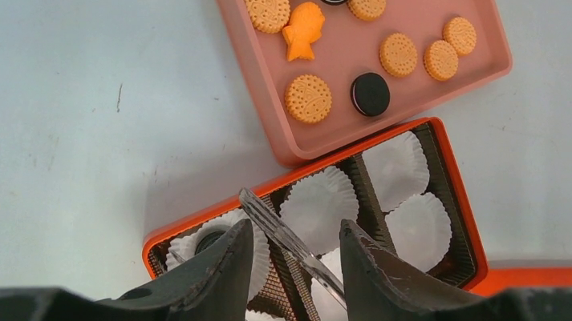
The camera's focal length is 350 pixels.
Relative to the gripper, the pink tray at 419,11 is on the right.
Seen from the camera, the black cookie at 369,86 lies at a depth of 14.5 inches.
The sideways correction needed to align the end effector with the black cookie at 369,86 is 3.0 inches to the right.
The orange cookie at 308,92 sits 8.6 inches from the gripper's fingertips.
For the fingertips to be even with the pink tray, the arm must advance 13.5 inches.
